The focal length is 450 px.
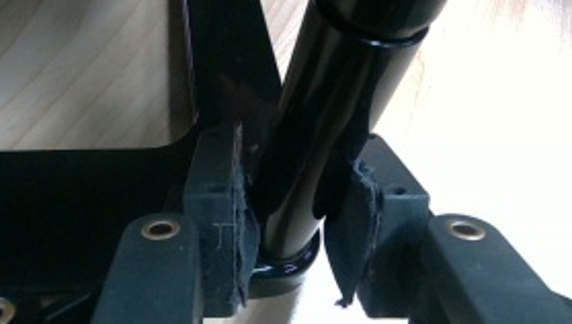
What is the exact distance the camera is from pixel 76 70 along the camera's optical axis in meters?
0.144

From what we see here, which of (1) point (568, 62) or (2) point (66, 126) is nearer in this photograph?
(2) point (66, 126)

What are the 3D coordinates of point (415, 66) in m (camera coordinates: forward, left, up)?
(0.182, -0.051, 0.038)

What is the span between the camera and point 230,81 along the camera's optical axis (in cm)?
13.8

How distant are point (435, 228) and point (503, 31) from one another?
6.66 inches

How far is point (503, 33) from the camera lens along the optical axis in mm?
209

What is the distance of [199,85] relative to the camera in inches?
5.32

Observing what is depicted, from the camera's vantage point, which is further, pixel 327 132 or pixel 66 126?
pixel 66 126

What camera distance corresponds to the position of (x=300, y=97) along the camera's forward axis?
0.075 metres

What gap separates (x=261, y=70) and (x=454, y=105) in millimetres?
78

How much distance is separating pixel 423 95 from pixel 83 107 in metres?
0.122

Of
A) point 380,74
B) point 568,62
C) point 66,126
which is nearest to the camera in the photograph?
point 380,74

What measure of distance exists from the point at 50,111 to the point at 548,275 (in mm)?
160

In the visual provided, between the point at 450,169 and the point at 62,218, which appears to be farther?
the point at 450,169

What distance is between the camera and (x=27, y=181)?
102 mm

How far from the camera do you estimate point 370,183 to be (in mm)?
82

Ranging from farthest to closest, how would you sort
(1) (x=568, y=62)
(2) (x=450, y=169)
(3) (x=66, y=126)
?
(1) (x=568, y=62)
(2) (x=450, y=169)
(3) (x=66, y=126)

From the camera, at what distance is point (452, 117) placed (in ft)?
0.554

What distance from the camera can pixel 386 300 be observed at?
8.4cm

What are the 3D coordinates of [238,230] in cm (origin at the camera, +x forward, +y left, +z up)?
(8.1, 0.9, -1.3)

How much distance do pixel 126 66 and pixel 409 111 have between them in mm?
102

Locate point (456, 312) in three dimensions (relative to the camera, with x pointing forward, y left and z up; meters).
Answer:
(0.063, -0.024, -0.021)

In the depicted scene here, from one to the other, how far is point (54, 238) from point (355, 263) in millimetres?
65
